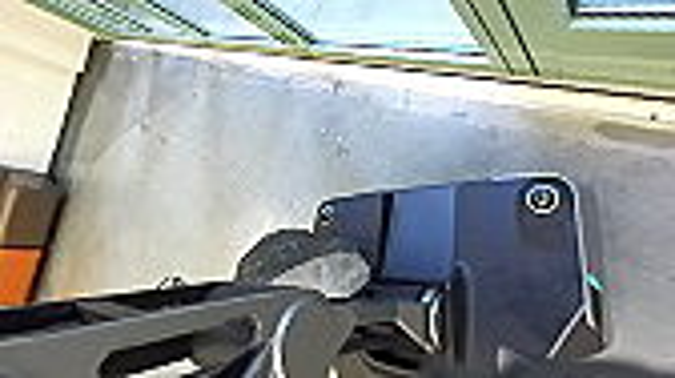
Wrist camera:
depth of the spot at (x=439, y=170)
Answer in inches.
42.5
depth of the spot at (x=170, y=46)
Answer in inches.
98.1
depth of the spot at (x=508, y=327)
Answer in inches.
26.2
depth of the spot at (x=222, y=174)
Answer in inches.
70.4
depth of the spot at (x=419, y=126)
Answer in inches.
45.4
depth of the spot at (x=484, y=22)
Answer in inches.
31.0
